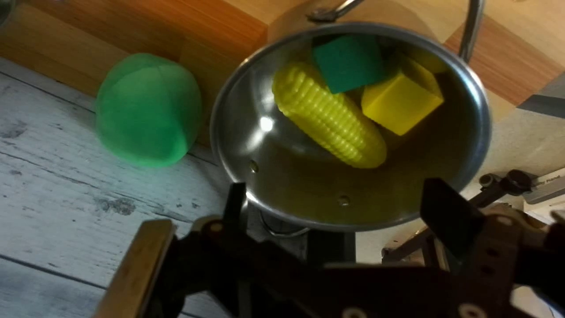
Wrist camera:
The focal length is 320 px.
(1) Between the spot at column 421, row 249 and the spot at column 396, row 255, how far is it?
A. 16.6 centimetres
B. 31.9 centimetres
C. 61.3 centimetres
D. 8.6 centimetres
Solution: D.
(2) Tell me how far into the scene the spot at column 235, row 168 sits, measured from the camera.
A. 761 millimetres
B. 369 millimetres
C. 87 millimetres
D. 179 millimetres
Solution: D.
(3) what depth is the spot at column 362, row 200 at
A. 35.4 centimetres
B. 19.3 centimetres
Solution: B.
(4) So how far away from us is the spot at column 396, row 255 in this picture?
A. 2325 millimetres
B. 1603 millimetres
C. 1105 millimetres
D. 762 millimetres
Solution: C.
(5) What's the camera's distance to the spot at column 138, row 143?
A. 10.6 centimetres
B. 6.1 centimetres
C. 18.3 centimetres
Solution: C.
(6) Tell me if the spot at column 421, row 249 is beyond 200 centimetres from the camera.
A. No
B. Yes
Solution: A.
